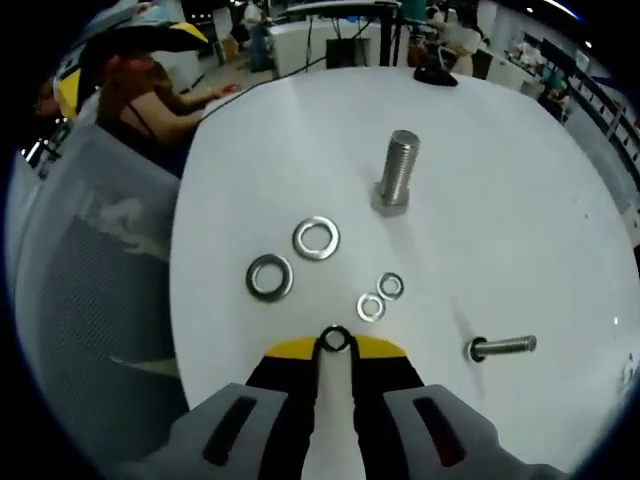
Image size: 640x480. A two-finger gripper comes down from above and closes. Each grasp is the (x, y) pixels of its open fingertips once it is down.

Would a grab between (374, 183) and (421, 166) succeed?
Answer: Yes

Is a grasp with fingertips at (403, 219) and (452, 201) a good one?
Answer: No

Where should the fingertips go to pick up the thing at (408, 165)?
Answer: [[369, 164], [425, 181]]

